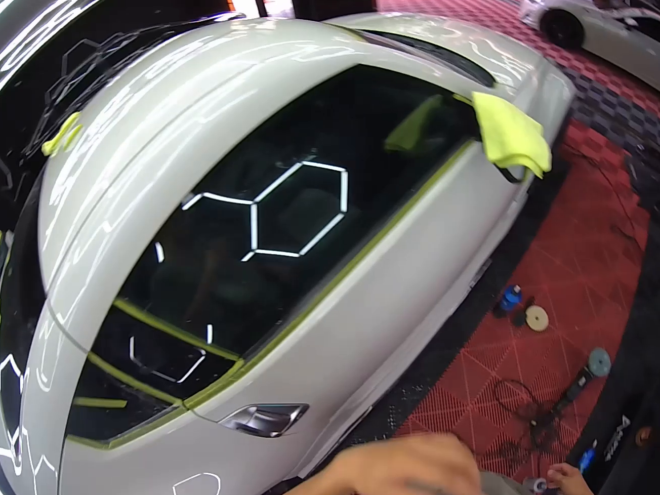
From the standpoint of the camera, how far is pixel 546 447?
938 millimetres

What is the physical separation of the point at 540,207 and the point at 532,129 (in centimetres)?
136.9

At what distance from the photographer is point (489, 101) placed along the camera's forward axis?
61.3cm

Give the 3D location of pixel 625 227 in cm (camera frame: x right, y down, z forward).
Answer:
(204.5, -20.5, 143.5)

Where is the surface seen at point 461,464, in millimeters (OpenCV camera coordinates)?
(96, 164, 177)

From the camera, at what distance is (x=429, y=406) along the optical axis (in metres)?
1.24

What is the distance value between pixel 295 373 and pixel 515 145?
68.6 cm

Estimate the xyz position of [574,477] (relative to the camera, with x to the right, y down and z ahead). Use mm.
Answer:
(471, 452, 336)

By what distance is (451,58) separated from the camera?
108.1 centimetres

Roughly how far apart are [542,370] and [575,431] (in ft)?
1.25

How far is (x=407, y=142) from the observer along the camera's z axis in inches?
31.72

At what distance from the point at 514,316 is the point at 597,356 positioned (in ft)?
1.63

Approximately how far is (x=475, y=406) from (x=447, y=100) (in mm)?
1254

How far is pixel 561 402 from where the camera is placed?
999 millimetres

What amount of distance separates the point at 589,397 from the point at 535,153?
1305 millimetres

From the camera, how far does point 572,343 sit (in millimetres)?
1173

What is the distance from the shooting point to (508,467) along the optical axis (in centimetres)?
97.0

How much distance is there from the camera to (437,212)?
0.72m
